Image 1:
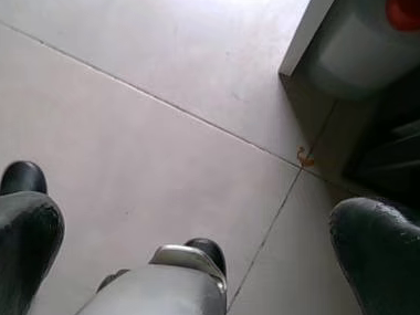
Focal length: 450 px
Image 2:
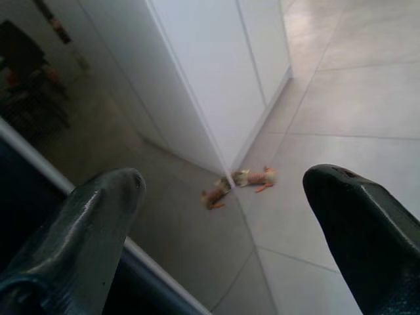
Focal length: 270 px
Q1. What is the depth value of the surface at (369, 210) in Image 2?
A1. 0.067 m

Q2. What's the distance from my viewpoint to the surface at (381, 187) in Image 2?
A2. 0.076 m

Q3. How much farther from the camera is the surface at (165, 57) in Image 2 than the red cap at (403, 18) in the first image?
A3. 0.354 m

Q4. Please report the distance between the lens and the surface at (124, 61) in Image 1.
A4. 0.669 m

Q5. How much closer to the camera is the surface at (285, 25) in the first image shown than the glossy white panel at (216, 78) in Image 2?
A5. 0.271 m

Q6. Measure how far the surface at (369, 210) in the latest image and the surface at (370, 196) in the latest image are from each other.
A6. 0.004 m

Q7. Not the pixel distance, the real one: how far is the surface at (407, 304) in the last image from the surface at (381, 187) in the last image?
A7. 0.030 m

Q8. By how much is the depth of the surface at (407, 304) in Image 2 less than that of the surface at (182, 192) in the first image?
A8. 0.608 m

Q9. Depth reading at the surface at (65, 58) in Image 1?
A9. 0.668 m

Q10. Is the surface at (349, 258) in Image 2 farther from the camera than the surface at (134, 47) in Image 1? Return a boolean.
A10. false

